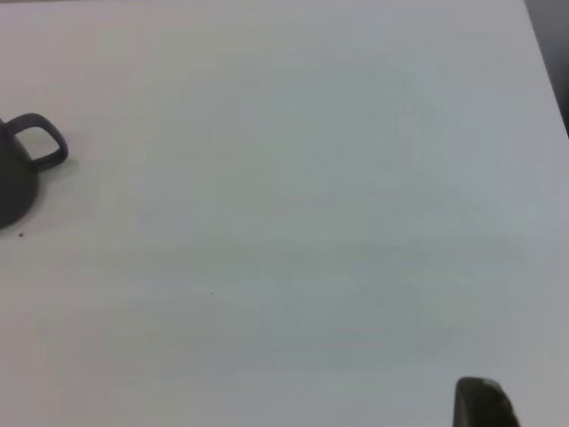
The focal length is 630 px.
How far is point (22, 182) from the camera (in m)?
0.552
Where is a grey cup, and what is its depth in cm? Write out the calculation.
Pixel: (11, 183)
Edge pixels: (32, 113), (32, 207)
Size in pixels = 207 - 113 = 94 px
Physical size: about 8.4 cm
Depth = focal length * physical size / size in pixels = 630 * 8.4 / 94 = 56.3 cm
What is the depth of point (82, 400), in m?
0.480
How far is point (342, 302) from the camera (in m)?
0.519
